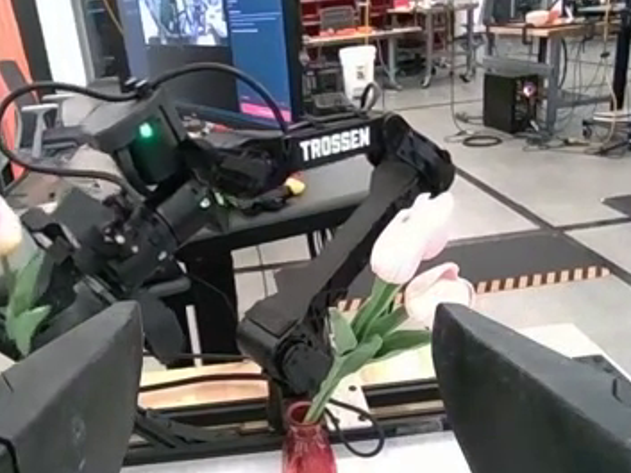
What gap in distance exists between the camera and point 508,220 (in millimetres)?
3449

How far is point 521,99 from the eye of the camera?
16.604 ft

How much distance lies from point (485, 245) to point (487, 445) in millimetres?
3183

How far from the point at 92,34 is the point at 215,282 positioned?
473.3 cm

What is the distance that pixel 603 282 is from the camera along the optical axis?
2717 mm

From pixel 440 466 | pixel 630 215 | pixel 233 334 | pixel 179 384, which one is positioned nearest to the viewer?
pixel 440 466

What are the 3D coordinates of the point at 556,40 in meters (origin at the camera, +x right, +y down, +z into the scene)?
(1.868, -1.546, 4.778)

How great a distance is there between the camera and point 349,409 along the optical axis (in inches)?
26.79

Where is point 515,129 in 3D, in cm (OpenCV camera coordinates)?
(168.0, -91.7, 517.0)

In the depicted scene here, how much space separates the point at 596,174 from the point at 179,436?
404.0 cm

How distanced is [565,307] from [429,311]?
2364 millimetres

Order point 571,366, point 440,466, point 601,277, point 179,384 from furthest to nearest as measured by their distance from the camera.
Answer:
point 601,277 > point 179,384 > point 440,466 > point 571,366

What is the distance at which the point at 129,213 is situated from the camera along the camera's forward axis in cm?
45.1

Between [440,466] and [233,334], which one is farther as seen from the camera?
[233,334]

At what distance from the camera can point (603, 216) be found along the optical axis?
134.33 inches

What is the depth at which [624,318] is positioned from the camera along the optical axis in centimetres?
245.0

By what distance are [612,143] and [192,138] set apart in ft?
15.108

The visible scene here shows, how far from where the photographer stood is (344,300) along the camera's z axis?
2.114 feet

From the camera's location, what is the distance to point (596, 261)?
2921mm

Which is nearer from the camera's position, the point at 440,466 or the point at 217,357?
the point at 440,466

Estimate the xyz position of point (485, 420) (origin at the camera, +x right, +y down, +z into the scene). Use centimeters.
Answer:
(2.5, 2.8, 9.1)

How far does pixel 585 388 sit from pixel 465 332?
0.073 ft

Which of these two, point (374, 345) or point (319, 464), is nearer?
point (374, 345)
